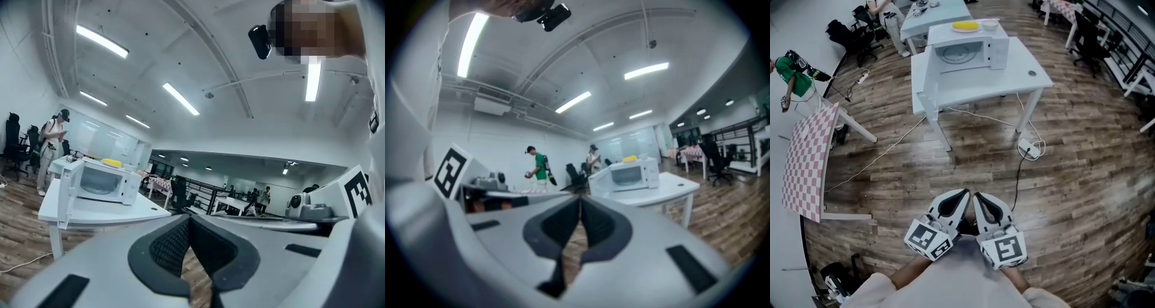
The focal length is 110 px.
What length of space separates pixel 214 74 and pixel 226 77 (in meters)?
0.37

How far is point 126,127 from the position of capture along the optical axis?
5.06m

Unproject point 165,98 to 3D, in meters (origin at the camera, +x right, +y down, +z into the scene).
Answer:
(-1.028, -2.163, 3.878)

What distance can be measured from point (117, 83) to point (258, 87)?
15.791 ft

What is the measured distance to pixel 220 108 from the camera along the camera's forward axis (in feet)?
11.59

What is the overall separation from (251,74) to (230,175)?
497.1 centimetres

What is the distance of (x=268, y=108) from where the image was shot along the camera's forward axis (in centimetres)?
261.1

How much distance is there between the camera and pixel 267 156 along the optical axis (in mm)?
2582

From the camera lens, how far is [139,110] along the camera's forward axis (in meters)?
4.99

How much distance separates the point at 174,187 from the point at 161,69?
3.27 m

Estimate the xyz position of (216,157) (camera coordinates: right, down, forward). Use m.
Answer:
(1.276, 0.185, 5.758)

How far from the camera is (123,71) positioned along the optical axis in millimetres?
2785

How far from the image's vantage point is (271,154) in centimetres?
253.5

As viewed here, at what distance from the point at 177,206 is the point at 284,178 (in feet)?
18.19

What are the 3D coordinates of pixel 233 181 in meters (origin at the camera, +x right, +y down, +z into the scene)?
(2.342, 1.533, 5.838)

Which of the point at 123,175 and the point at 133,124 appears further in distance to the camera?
the point at 133,124

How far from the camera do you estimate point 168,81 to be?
3004 mm

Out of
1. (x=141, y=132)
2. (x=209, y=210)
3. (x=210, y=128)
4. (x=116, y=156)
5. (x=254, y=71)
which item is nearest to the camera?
(x=254, y=71)

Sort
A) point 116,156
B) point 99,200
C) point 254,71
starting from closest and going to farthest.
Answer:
point 99,200
point 254,71
point 116,156

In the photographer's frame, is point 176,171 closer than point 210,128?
No

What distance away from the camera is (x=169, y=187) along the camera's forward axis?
3039 millimetres

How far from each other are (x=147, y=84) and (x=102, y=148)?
3561 millimetres
